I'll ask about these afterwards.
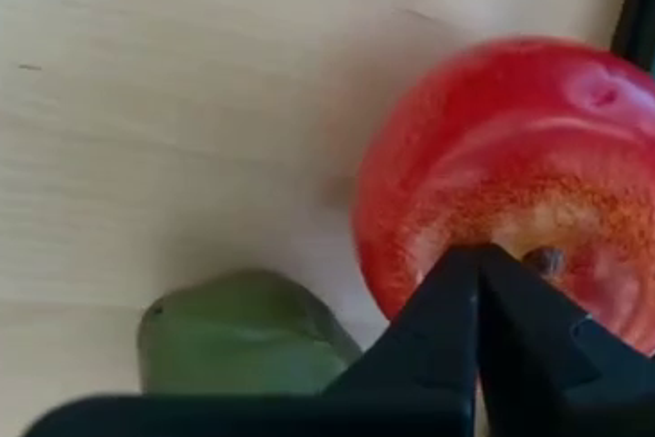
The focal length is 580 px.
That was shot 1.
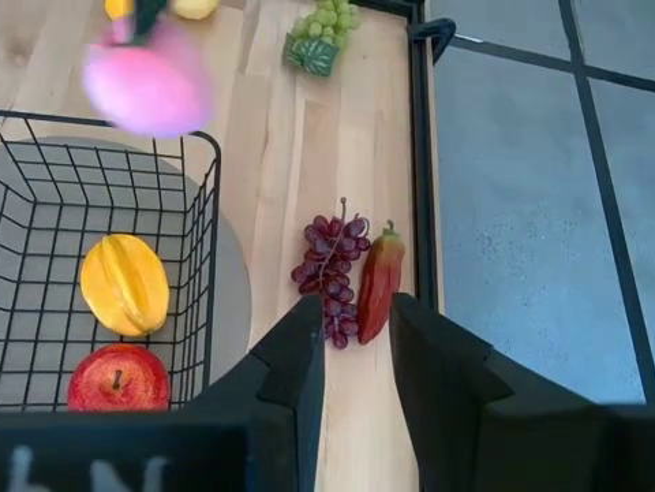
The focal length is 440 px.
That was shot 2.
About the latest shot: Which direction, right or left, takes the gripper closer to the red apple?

left

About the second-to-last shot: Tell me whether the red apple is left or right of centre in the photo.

right

